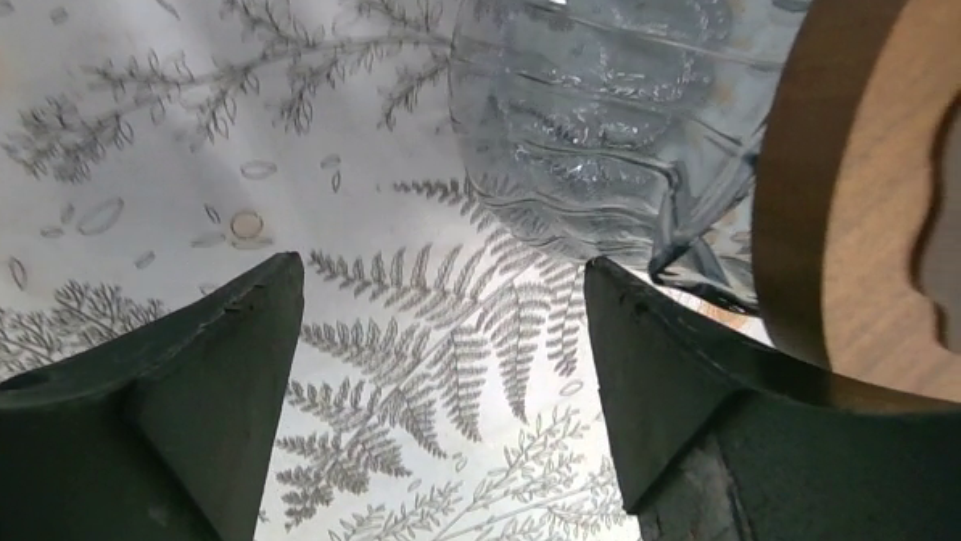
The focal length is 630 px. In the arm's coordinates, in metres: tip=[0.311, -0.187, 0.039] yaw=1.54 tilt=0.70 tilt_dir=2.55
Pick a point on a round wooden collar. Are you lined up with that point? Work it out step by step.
Round wooden collar: pixel (849, 168)
Where the gripper would land, going straight down: (399, 232)
Offset right in the image ≈ 0.018 m
Offset up in the image ≈ 0.044 m
Image right, in the arm's axes = (cos(yaw), sin(yaw)) = (cos(1.54), sin(1.54)) = (0.031, 1.000)
Image up, in the arm's axes = (-sin(yaw), cos(yaw)) = (-1.000, 0.031)
Move = offset right × image right + offset up × image up = 0.018 × (0.031, 1.000) + 0.044 × (-1.000, 0.031) = (-0.043, 0.019) m
Target = tip + move = (0.311, -0.187) + (-0.043, 0.019) = (0.268, -0.168) m
Distance to move = √((-0.043)² + 0.019²) = 0.047 m
Lined up (within 0.02 m)? 0.047 ≥ 0.02, so no
